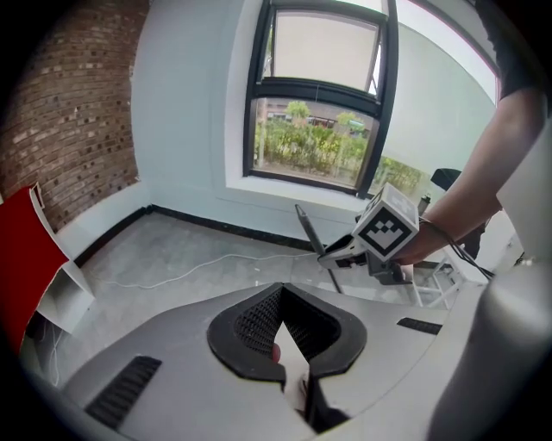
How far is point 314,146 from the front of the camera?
2.877ft

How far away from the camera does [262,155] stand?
98.9 centimetres

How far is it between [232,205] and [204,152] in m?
0.39

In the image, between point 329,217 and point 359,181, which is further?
point 359,181

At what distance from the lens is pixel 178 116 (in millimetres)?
577

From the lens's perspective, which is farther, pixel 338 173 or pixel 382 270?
pixel 338 173

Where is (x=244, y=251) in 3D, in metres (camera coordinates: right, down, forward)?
(-0.238, 0.215, 0.861)

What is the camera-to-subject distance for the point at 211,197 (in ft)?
2.79

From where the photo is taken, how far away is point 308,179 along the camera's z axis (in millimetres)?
942

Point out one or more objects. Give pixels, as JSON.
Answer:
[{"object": "window", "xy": [314, 145]}, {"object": "handle", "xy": [305, 225]}]

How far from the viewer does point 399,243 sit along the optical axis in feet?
0.42

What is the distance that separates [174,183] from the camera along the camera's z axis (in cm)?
85.6

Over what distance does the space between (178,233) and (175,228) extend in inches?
3.54

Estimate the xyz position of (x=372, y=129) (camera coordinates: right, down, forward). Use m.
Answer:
(0.655, -0.639, 0.695)

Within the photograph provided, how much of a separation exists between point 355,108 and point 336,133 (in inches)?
8.59

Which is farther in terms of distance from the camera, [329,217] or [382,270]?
[329,217]

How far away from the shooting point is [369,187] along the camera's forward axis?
0.84m

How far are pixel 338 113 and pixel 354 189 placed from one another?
0.57 m
